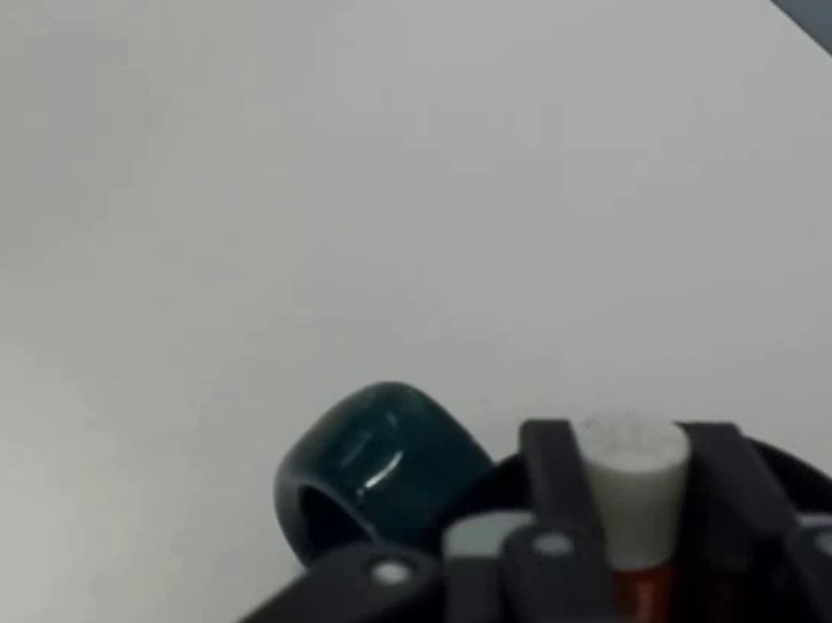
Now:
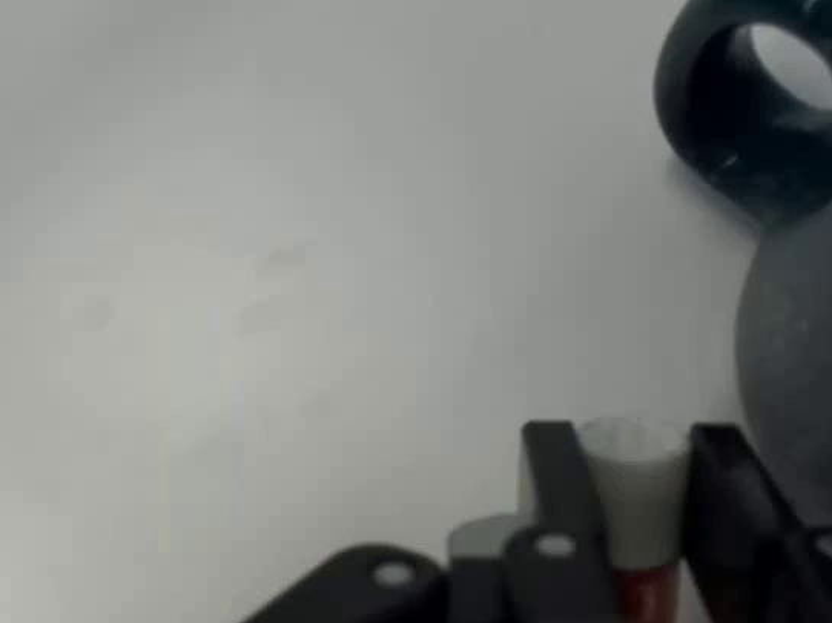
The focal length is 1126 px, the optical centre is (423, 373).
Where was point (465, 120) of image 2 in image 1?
[122, 491]
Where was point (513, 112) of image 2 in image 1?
[168, 490]
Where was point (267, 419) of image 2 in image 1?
out of view
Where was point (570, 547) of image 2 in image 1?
on the gripper
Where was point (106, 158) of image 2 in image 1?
out of view
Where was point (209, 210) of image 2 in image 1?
out of view
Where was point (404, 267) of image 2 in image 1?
out of view
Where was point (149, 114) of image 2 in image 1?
out of view
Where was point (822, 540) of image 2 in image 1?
on the gripper
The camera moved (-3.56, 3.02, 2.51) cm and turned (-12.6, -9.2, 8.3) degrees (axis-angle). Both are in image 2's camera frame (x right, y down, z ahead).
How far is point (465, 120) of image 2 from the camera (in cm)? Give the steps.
Same point in image 1: (122, 491)
Lens distortion: small
Without the rotation = (122, 491) rotated by (12.6, 9.2, -8.3) degrees = (312, 271)
Parallax in x = 312 − 465 = -153 px
Pixels from centre = 312 − 423 = -111 px
Depth = (focal length × move right − pixels from centre × move ahead) / parallax = (1126 × (-3.56) − (-111) × 2.51) / (-153) = (-4008.56 − (-278.61)) / (-153) = -3729.95 / (-153) = 24.4 cm
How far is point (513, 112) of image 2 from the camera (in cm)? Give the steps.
Same point in image 1: (168, 490)
Lens distortion: small
Without the rotation = (168, 490) rotated by (12.6, 9.2, -8.3) degrees = (354, 264)
Parallax in x = 354 − 513 = -159 px
Pixels from centre = 354 − 423 = -69 px
Depth = (focal length × move right − pixels from centre × move ahead) / parallax = (1126 × (-3.56) − (-69) × 2.51) / (-159) = (-4008.56 − (-173.19)) / (-159) = -3835.37 / (-159) = 24.1 cm
